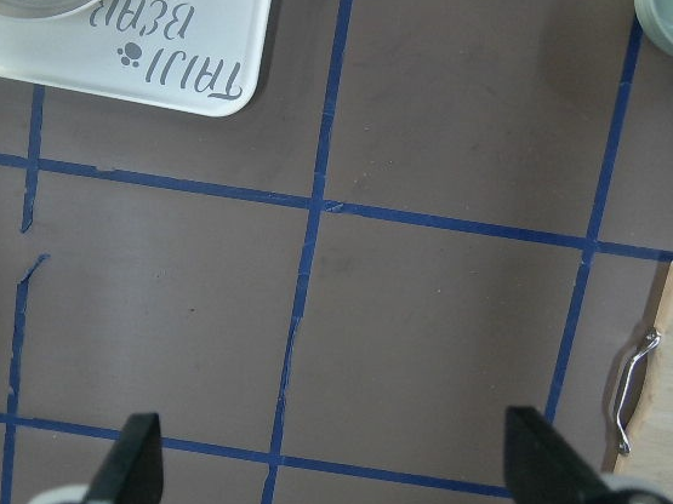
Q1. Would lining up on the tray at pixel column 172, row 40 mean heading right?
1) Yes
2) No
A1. 2)

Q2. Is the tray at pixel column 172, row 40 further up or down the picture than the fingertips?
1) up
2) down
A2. 1)

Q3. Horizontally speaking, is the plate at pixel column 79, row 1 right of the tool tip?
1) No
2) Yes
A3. 1)

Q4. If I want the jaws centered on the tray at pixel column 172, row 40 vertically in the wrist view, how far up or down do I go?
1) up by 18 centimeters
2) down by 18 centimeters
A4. 1)

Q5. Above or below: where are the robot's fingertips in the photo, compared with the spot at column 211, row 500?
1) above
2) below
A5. 1)

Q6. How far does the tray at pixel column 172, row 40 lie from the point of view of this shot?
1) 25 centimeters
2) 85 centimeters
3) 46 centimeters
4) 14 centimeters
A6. 3)

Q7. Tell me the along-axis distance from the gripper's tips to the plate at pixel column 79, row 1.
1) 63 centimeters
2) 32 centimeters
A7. 2)

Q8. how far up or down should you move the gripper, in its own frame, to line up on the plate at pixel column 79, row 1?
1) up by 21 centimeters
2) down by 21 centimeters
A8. 1)

